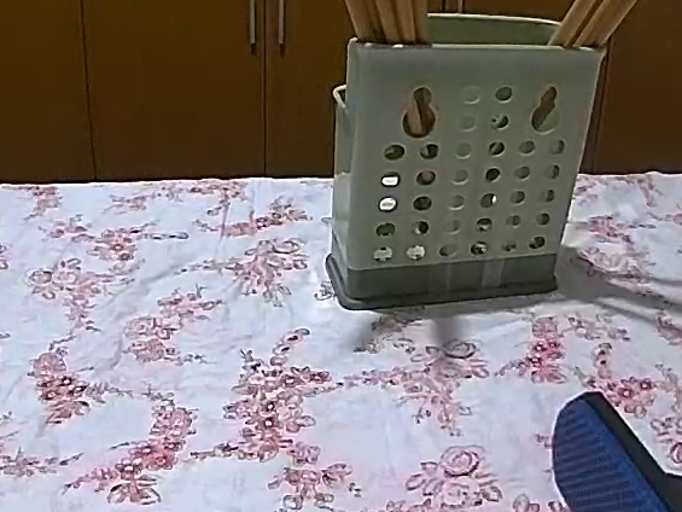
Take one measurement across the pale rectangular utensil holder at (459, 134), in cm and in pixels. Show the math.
Actual span ≈ 15.8 cm
Edges: (460, 300), (470, 15)
Span in the image = √((470 - 460)² + (300 - 15)²) = 285 px
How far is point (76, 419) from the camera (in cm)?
31.3
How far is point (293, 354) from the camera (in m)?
0.358
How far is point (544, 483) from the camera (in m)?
0.271
